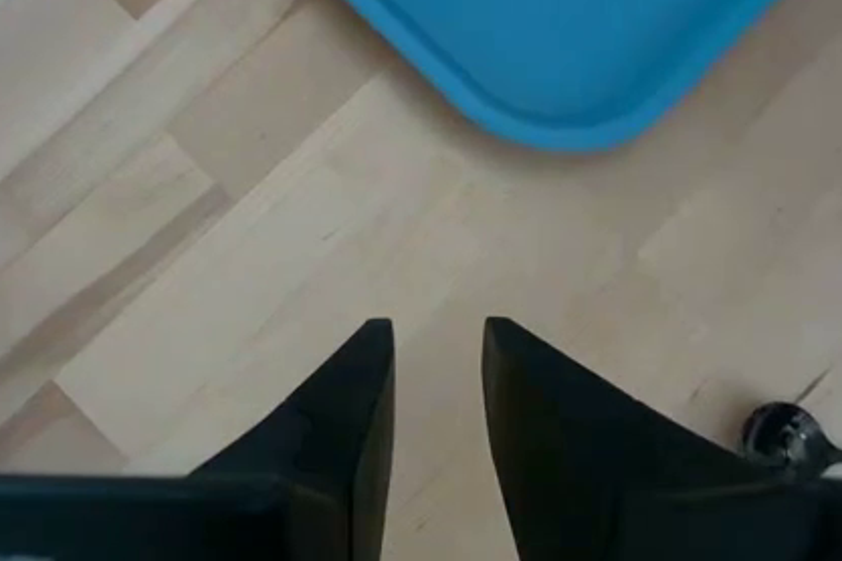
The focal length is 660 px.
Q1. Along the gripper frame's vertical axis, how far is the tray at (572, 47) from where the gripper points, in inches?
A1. Up: 1.4 inches

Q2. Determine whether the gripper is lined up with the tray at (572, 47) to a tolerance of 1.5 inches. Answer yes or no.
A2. No

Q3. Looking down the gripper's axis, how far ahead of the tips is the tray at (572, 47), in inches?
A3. 8.6 inches

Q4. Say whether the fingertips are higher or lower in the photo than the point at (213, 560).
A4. Higher

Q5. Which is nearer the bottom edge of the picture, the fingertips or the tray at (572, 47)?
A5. The fingertips

